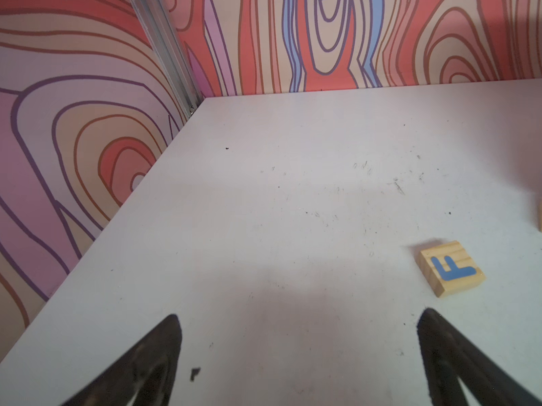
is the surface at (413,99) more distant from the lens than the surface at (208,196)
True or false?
True

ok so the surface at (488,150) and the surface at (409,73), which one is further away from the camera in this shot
The surface at (409,73)

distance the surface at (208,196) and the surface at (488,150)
Approx. 305 mm

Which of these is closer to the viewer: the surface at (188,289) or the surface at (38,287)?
The surface at (188,289)

